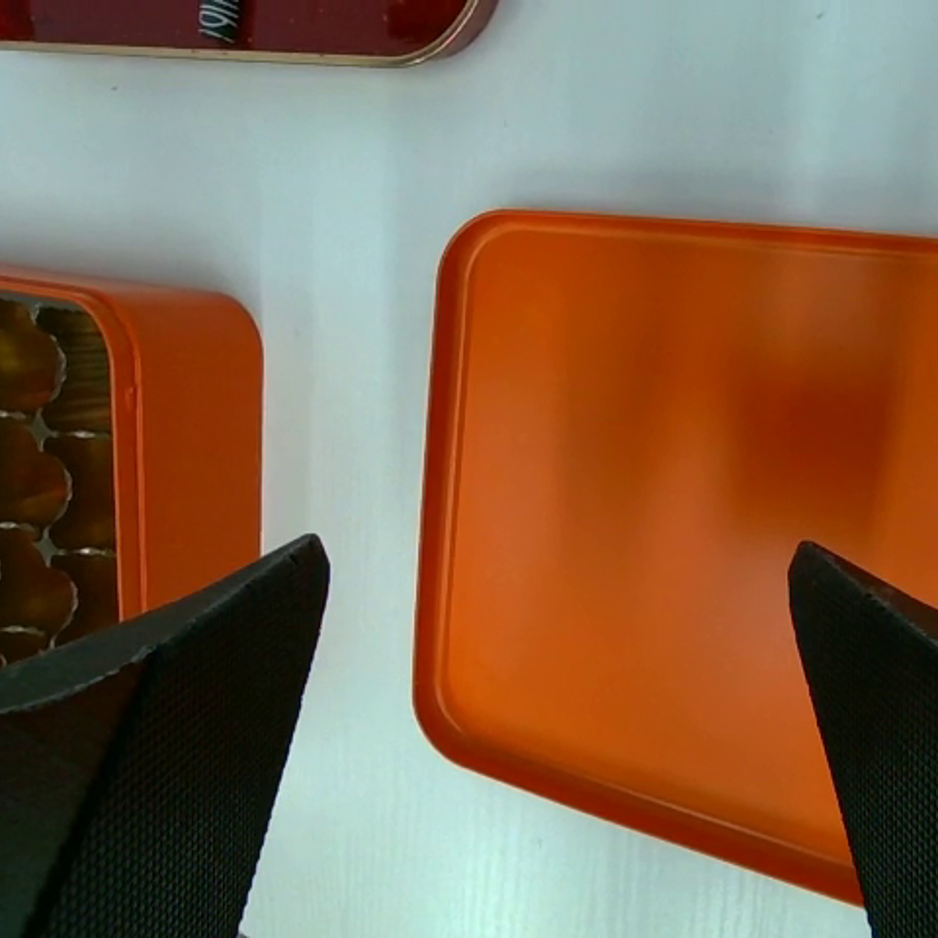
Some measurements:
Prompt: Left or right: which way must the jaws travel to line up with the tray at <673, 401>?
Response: right

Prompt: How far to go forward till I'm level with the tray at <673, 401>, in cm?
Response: 7.6

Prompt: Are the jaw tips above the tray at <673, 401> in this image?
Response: no

